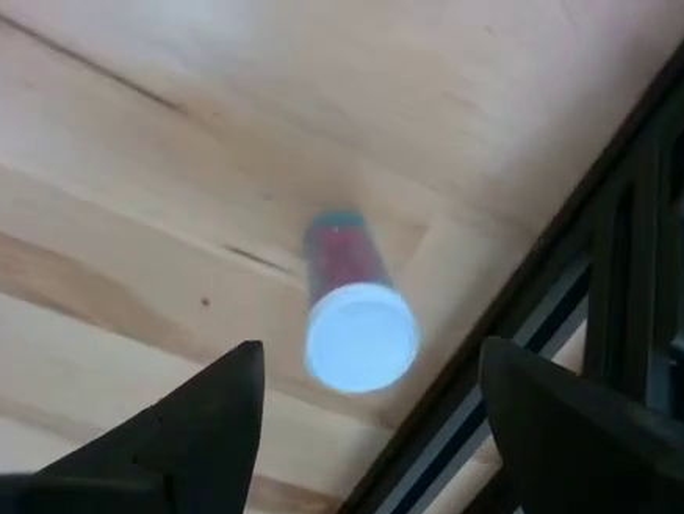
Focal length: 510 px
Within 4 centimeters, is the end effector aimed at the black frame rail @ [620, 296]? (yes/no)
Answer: no
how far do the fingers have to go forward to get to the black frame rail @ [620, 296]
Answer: approximately 2.2 centimeters
